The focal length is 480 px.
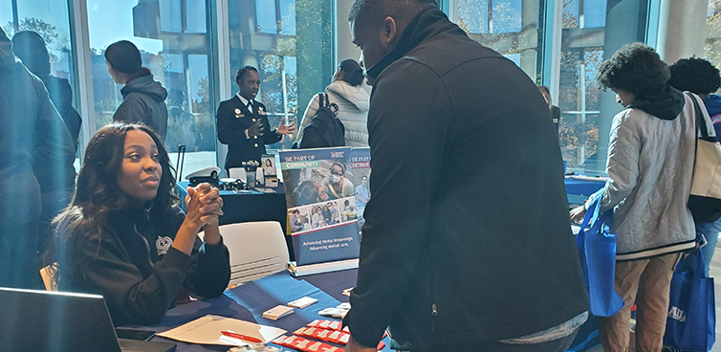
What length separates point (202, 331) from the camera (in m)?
1.38

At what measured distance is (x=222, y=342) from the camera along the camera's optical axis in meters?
1.30

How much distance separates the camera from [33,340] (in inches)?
40.9

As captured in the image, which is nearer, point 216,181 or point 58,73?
point 216,181

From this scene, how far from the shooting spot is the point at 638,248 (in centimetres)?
248

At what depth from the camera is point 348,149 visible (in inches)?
82.9

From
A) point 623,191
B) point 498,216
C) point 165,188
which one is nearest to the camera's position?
point 498,216

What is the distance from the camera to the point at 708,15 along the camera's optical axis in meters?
6.06

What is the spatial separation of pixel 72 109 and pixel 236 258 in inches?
69.0

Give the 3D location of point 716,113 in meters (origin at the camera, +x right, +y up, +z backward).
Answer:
(2.02, 0.35, -2.77)

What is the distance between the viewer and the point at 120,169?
4.98 feet

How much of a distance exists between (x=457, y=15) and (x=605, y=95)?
8.08 ft

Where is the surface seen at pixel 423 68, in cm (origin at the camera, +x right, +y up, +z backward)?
(13, 22, -100)

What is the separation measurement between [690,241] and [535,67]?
5.41 meters

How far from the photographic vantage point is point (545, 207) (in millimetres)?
1020

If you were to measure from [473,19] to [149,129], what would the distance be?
22.0 ft

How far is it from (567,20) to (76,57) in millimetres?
6531

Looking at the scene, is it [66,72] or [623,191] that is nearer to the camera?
[623,191]

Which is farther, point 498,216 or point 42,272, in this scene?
point 42,272

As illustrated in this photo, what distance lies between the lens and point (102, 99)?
5499 millimetres

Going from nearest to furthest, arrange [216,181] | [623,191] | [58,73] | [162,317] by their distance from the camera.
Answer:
[162,317] < [623,191] < [216,181] < [58,73]

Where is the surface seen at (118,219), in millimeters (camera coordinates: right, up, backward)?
(-763, -137, -1508)

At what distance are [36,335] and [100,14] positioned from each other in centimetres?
535
